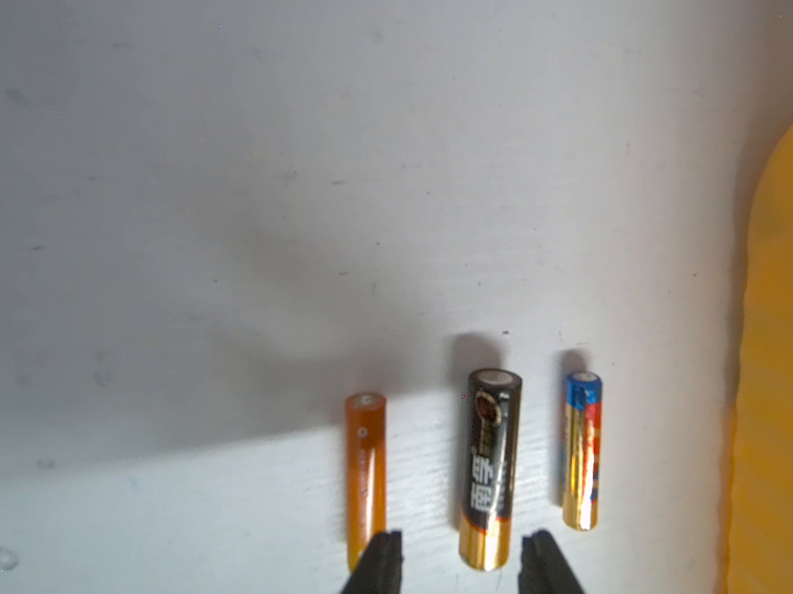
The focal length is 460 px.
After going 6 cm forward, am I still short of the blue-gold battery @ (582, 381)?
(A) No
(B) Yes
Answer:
(A) No
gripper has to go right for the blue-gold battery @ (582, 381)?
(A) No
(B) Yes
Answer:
(B) Yes
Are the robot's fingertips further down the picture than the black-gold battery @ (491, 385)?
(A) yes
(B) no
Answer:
(A) yes
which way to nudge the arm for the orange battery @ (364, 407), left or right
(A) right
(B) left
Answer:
(B) left
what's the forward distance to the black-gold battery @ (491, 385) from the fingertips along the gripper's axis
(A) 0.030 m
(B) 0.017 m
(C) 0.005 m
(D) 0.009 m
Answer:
(A) 0.030 m
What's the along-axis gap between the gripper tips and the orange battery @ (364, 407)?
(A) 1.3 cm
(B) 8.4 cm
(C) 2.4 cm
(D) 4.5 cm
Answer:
(C) 2.4 cm
